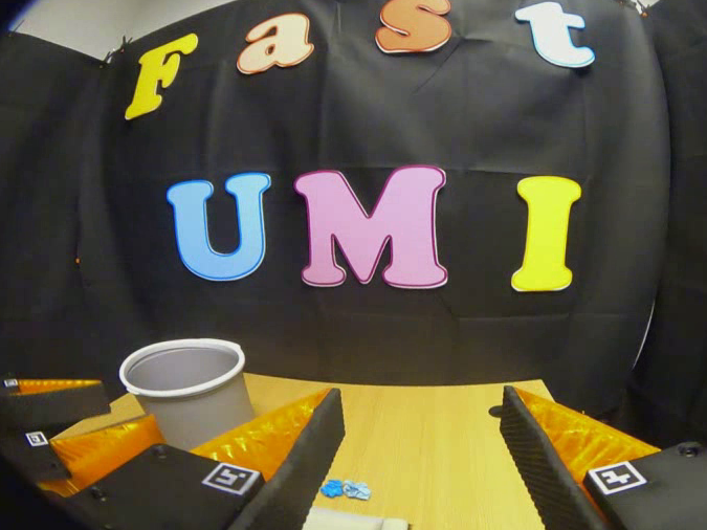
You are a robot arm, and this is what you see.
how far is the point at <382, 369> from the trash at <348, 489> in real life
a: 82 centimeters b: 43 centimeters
b

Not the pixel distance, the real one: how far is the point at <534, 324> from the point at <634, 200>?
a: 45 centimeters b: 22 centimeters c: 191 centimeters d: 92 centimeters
a

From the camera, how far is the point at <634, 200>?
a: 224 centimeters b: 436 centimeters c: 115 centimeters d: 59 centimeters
d

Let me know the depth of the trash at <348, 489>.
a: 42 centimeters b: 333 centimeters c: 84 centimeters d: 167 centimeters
a

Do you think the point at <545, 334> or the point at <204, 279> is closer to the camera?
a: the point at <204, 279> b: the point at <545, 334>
b

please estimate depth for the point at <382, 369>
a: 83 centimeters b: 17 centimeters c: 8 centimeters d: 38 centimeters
a

